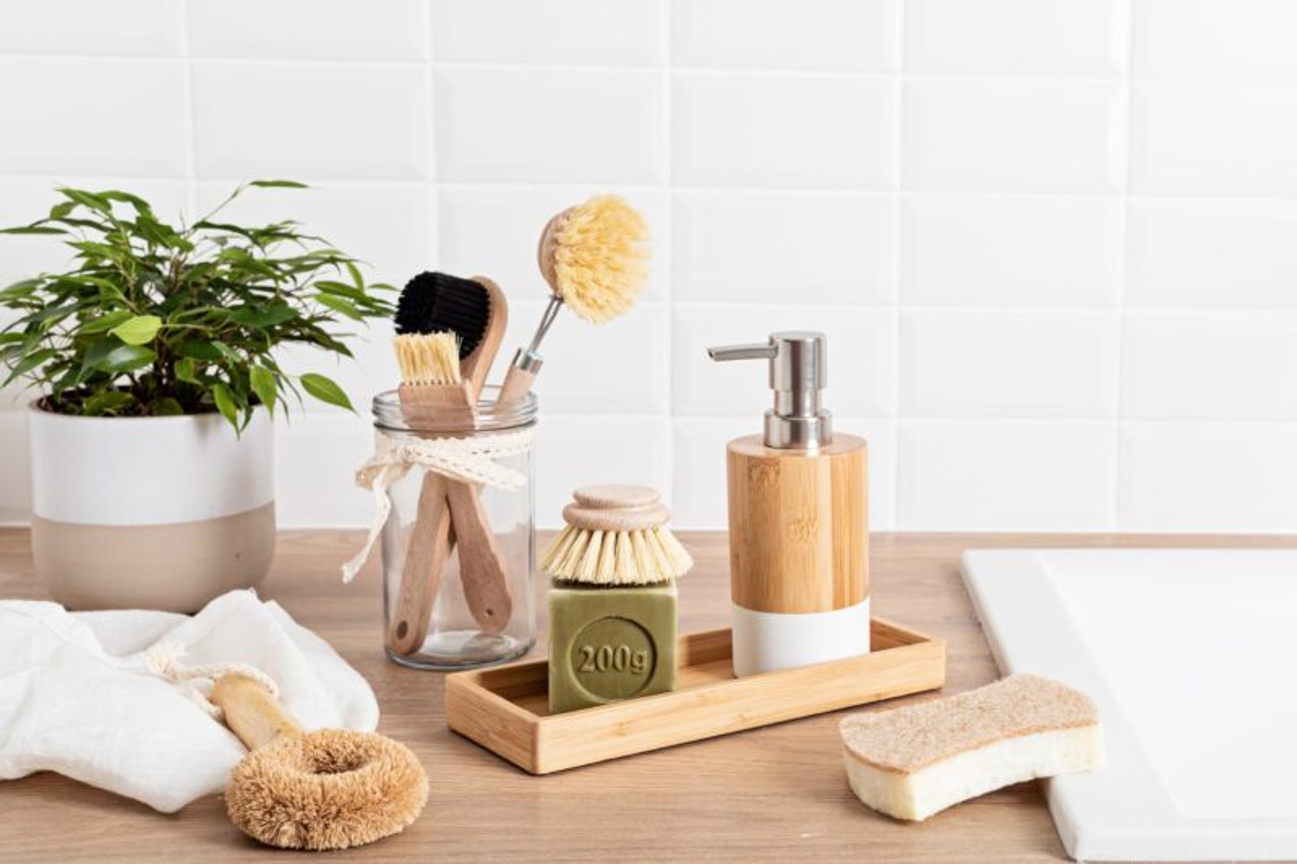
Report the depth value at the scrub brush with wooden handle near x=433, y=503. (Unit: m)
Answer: That's 1.25 meters.
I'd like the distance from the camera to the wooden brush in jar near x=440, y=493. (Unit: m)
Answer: Roughly 1.25 meters from the viewpoint.
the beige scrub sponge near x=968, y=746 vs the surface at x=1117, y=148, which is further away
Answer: The more distant is the surface at x=1117, y=148.
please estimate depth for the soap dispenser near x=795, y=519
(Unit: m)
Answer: It's about 1.19 meters away.
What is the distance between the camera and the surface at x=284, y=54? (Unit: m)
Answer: 1.54 meters or so.
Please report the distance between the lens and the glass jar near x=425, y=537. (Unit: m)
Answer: 1.25 meters.
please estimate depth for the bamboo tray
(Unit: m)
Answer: It's 1.15 meters away.
